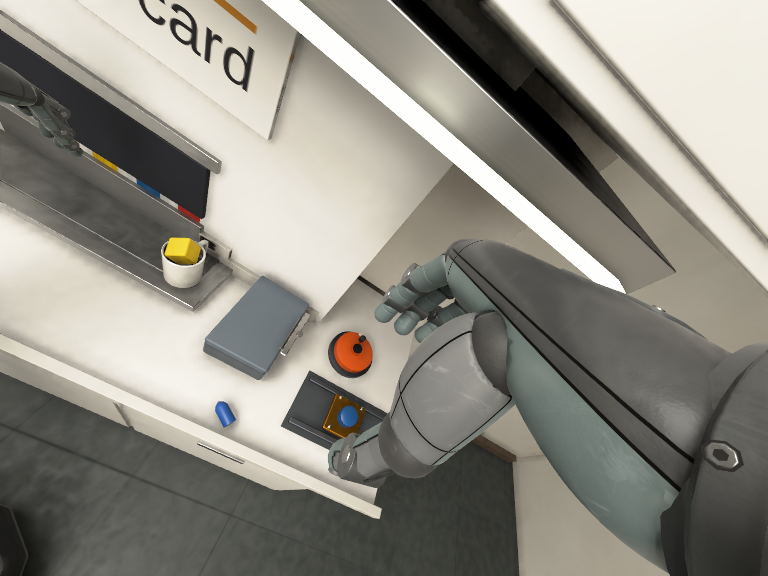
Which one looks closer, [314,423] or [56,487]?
[314,423]

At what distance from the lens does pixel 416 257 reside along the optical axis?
2.920ft

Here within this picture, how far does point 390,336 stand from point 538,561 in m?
1.891

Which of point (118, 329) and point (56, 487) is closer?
point (118, 329)

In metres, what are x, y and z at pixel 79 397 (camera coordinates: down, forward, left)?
(0.368, 0.921, 1.023)

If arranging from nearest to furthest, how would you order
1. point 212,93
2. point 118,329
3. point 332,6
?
point 332,6, point 212,93, point 118,329

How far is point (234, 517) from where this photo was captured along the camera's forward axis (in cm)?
117.7

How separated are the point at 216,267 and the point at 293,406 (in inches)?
16.46

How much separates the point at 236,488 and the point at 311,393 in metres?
0.933

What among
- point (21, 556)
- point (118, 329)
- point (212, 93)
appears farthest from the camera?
point (21, 556)

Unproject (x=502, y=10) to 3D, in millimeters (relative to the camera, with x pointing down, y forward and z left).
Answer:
(-135, 133, -58)

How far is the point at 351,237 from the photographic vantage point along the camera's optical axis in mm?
590

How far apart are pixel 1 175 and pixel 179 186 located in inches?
14.42

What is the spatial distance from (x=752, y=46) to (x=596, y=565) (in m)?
2.283

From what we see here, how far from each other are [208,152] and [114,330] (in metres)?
0.419

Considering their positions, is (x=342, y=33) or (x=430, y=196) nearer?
(x=342, y=33)

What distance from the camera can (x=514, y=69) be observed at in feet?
1.133

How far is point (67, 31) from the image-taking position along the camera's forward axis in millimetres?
458

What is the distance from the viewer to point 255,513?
1.218 meters

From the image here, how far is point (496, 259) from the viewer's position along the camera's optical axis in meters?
0.104

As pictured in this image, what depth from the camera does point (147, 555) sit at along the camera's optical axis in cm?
100.6

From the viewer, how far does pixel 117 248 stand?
633 mm

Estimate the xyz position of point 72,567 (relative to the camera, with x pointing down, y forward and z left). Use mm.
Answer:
(931, 913, 1038)
